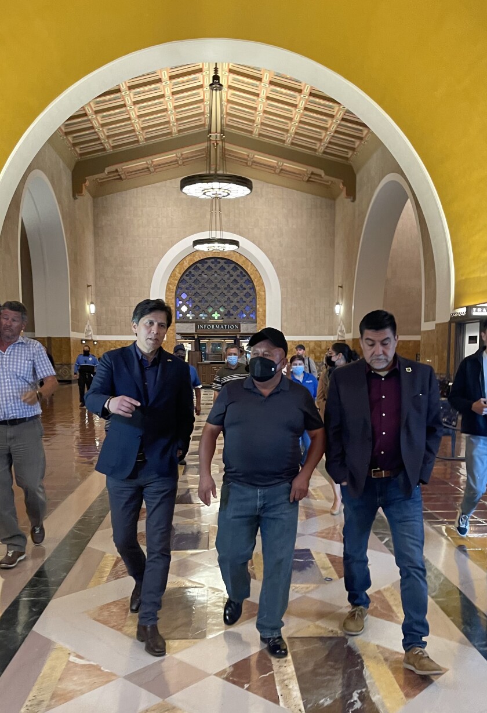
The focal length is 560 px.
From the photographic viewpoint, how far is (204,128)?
617 inches

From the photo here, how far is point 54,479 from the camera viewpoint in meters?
5.54

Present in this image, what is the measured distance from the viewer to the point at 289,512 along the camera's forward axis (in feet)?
7.70

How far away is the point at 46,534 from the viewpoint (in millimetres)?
3920

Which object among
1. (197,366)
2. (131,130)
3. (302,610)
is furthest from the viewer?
(197,366)

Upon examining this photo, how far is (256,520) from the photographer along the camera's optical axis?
242cm

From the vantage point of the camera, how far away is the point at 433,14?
6.26 m

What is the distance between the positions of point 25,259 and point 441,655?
1727cm

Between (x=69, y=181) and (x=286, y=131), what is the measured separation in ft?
19.5

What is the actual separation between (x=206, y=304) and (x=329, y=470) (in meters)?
17.0

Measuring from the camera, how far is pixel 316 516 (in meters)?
4.32

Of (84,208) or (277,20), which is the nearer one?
(277,20)

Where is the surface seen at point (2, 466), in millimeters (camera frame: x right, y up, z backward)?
(-1477, -674, -3438)

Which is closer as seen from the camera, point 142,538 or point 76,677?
point 76,677

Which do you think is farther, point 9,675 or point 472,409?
point 472,409

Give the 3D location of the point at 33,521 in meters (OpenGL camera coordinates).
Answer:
(-1.38, -1.09, -3.69)

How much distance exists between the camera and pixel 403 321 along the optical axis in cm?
1611

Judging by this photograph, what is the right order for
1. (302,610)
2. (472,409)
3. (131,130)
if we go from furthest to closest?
(131,130), (472,409), (302,610)

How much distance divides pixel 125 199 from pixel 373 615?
17174 millimetres

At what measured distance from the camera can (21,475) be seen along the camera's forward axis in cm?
349

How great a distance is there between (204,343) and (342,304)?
16.2 ft

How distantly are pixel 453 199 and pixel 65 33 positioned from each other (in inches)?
200

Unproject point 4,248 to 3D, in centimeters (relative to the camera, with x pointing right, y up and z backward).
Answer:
(-438, 198, -1029)
